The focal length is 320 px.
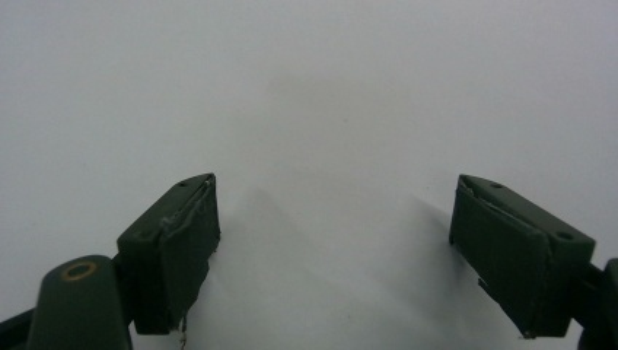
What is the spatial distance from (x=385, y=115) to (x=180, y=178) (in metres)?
0.083

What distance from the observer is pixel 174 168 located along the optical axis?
116 mm

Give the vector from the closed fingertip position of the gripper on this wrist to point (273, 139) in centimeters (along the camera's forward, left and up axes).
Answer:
(1.0, 2.2, 2.0)

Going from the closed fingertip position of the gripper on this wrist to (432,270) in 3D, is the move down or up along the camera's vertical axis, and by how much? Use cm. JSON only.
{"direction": "down", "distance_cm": 2.4}

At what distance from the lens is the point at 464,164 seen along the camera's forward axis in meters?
0.119

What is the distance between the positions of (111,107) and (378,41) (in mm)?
123

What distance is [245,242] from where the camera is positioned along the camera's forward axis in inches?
4.05

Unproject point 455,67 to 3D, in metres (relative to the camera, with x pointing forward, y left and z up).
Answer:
(0.144, -0.067, 0.049)

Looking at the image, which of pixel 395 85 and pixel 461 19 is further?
pixel 461 19

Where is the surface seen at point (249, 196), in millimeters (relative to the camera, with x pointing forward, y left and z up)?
(111, 20, -8)

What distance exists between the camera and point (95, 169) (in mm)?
116

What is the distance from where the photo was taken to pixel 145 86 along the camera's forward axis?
0.136 meters

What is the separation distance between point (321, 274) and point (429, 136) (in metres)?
0.069

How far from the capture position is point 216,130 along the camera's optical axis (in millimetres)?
125

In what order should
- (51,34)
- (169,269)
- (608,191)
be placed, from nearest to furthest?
(169,269) → (608,191) → (51,34)

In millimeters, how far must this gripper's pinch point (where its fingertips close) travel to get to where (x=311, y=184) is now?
8

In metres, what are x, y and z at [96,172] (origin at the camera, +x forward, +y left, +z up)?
(0.115, 0.077, 0.001)

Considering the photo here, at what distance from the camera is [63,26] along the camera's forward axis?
156 mm

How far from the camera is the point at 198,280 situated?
74mm

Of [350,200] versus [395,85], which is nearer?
[350,200]

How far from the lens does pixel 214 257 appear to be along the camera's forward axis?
0.330 ft

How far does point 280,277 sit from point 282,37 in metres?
0.113

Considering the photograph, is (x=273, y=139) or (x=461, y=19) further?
(x=461, y=19)

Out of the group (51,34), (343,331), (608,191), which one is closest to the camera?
(343,331)

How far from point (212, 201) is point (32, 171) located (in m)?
0.082

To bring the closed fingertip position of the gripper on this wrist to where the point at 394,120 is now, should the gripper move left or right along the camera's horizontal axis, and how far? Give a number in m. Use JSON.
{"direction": "right", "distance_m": 0.026}

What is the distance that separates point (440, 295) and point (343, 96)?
0.083m
